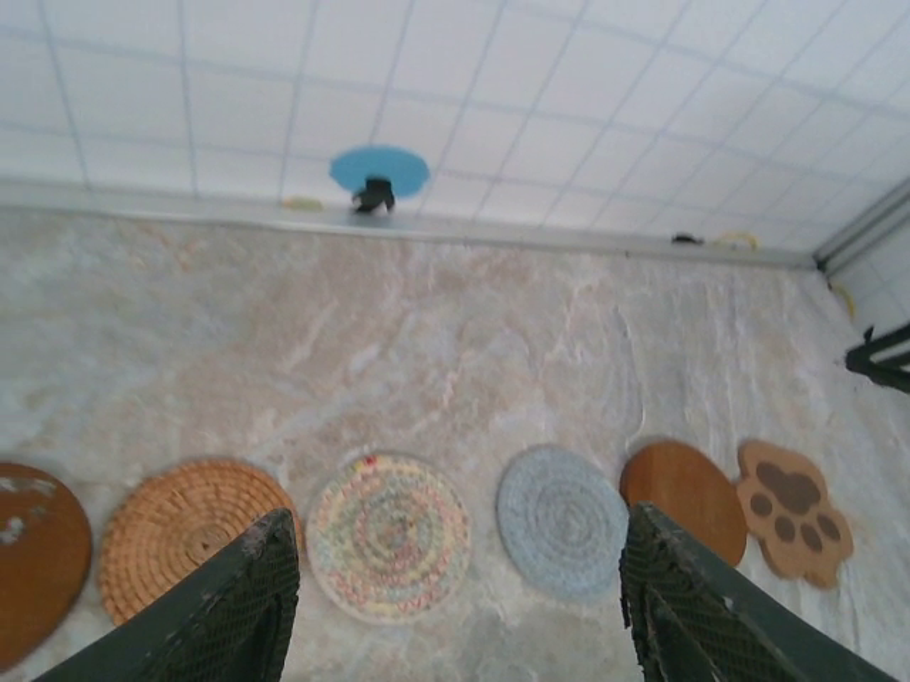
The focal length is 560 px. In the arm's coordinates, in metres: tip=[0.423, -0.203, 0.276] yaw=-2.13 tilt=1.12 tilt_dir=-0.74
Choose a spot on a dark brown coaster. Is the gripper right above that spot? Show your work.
Dark brown coaster: at (29, 554)
Going straight down, the gripper lands at: (294, 666)
Gap right in the image ≈ -0.141 m
Gap up in the image ≈ 0.046 m
Image right, in the arm's axes = (cos(yaw), sin(yaw)) = (cos(-2.13), sin(-2.13)) = (-0.531, -0.848)
Image up, in the arm's axes = (-sin(yaw), cos(yaw)) = (0.848, -0.531)
Move = gap right · image right + gap up · image up = -0.141 · (-0.531, -0.848) + 0.046 · (0.848, -0.531) = (0.114, 0.095) m
New position = tip + move = (0.423, -0.203) + (0.114, 0.095) = (0.537, -0.108) m
Length of the move = √(0.114² + 0.095²) = 0.148 m
Lined up (within 0.02 m)? 0.148 ≥ 0.02, so no
